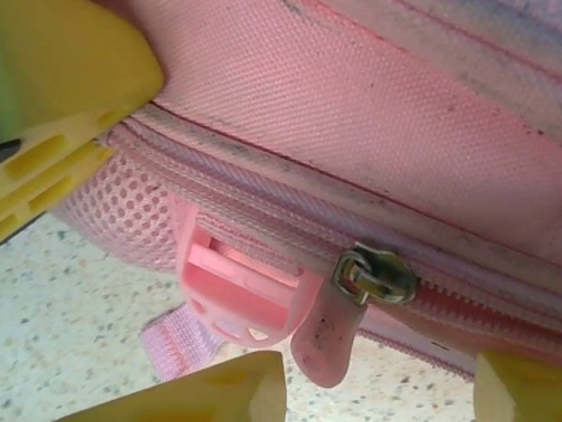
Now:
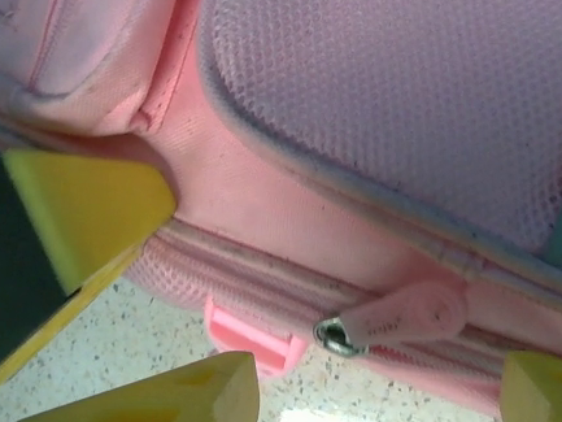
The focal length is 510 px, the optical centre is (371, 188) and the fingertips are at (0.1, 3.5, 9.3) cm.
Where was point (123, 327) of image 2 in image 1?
[66, 285]
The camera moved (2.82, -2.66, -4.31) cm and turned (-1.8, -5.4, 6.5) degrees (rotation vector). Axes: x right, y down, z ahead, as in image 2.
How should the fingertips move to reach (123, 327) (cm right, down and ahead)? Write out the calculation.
Same point in image 1: (66, 285)
Lens distortion: small
Corrected for the turn = (66, 285) rotated by (1.8, 5.4, -6.5) degrees = (141, 294)
Parallax in y = 294 - 327 = -33 px
Pixels from centre = 294 - 188 = 106 px
Depth = (focal length * move down - pixels from centre * move ahead) / parallax = (510 * (-2.66) - 106 * (-4.31)) / (-33) = (-1356.6 - (-456.86)) / (-33) = -899.74 / (-33) = 27.3 cm
Right of the camera ≈ -13.5 cm
Down from the camera ≈ 7.6 cm
Offset = (right, down, depth) - fingertips = (-13.5, 7.6, 27.3) - (0.1, 3.5, 9.3) = (-13.6, 4.1, 18.0) cm
Between the fingers? no
